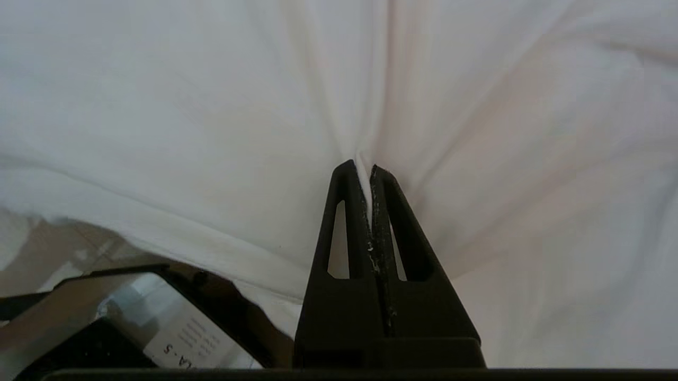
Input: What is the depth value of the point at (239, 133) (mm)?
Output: 157 mm, roughly.
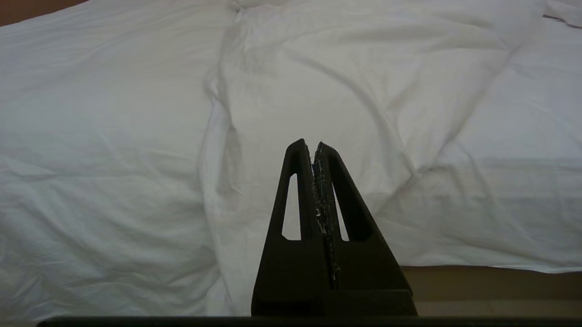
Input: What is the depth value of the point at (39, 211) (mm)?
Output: 421 mm, roughly.
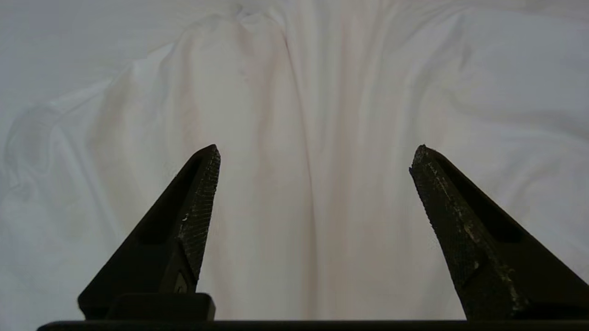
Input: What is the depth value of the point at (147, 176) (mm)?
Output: 283 mm, roughly.
